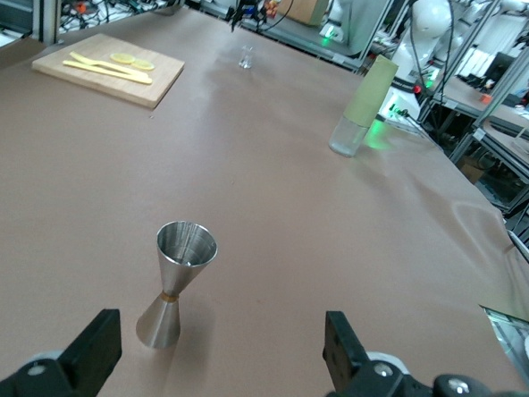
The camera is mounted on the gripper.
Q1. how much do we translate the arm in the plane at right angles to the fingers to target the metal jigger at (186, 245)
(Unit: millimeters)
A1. 39 to the left; 4 up

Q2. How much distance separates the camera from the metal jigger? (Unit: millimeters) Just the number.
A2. 281

